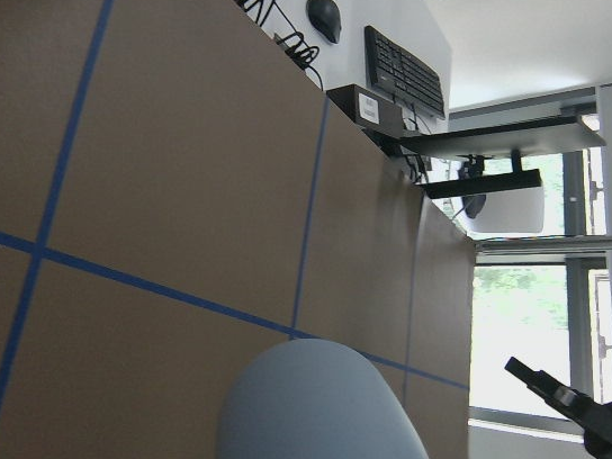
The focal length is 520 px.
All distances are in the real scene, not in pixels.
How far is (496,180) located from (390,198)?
0.278 metres

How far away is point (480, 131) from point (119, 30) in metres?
0.668

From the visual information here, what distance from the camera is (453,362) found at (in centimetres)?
130.1

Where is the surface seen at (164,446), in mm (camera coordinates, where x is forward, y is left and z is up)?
(566, 154, -236)

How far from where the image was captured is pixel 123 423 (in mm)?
524

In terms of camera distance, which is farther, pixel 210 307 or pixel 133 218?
pixel 210 307

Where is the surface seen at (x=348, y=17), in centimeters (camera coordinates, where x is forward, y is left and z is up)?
(119.0, -9.6, 48.3)

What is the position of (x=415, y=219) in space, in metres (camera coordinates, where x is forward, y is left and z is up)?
(1.160, -0.242, 0.021)

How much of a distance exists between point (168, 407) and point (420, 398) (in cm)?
70.1

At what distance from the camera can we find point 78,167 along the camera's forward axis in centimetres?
49.7

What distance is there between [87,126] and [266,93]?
11.82 inches

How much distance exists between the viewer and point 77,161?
0.497 metres

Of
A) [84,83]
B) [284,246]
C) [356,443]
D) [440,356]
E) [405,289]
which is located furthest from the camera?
[440,356]

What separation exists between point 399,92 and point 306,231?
686 millimetres

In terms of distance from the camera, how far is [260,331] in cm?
70.8

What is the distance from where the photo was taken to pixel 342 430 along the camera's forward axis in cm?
14.7

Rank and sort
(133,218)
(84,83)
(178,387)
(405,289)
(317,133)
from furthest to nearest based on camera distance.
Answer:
(405,289) → (317,133) → (178,387) → (133,218) → (84,83)

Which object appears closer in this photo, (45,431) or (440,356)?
(45,431)

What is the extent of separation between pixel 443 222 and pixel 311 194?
57.5cm

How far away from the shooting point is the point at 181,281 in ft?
1.962

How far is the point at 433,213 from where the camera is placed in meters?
1.245

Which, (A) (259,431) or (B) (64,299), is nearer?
(A) (259,431)

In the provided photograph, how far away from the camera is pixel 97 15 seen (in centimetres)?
52.2
